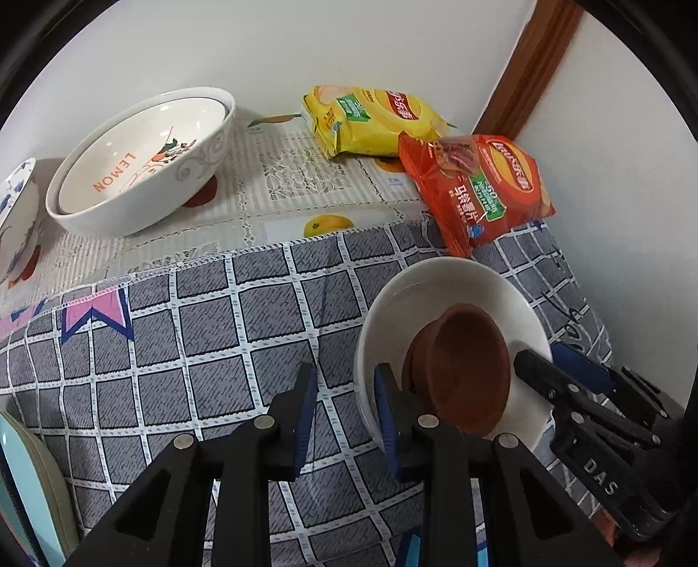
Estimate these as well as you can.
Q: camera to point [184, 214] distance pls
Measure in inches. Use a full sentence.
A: The z-distance from the camera to point [184, 214] is 7.5 in.
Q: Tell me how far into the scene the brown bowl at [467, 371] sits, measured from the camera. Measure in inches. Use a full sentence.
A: The z-distance from the camera to the brown bowl at [467, 371] is 5.1 in.
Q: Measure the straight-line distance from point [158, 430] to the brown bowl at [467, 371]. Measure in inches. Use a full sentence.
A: The distance of point [158, 430] from the brown bowl at [467, 371] is about 7.3 in.
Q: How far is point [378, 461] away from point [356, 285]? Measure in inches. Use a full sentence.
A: As the crow flies, point [378, 461] to point [356, 285] is 4.6 in.
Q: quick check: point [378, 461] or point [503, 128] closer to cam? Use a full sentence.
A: Checking point [378, 461] against point [503, 128], the one with less depth is point [378, 461].
